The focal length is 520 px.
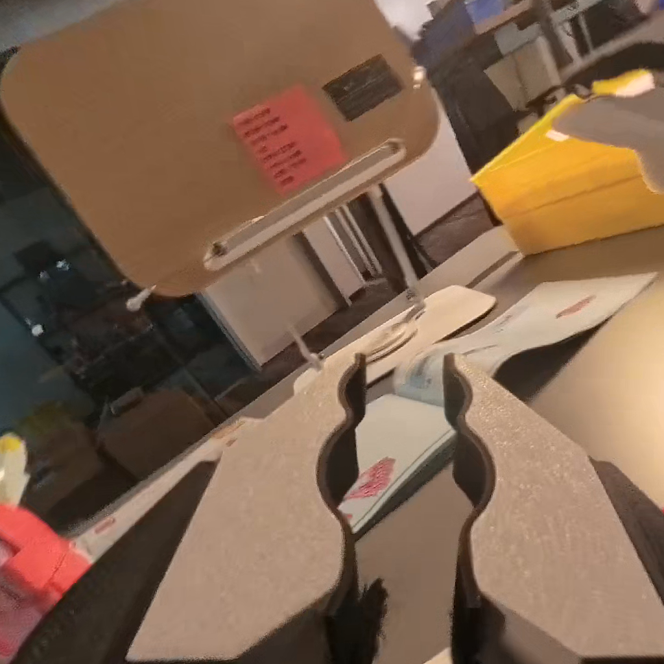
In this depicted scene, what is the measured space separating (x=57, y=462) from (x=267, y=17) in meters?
2.90

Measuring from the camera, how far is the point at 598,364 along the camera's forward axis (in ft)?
0.98

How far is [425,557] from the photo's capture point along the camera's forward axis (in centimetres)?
23.4

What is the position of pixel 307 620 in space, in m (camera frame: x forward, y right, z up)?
(0.064, -0.003, -0.037)

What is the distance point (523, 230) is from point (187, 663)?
1.861 ft

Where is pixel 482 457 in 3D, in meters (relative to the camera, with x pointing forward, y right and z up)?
(0.093, 0.028, -0.024)

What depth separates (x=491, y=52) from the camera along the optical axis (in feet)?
7.51

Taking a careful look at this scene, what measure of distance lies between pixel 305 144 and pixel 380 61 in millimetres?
114

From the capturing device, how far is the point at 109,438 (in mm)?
2743

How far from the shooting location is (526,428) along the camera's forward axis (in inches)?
3.83

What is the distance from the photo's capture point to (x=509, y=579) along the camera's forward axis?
6.6 cm

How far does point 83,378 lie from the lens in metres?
4.73

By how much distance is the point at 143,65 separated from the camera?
1.726 feet

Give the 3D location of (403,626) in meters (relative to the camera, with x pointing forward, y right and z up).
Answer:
(0.202, 0.030, -0.125)

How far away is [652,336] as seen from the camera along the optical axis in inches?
11.56
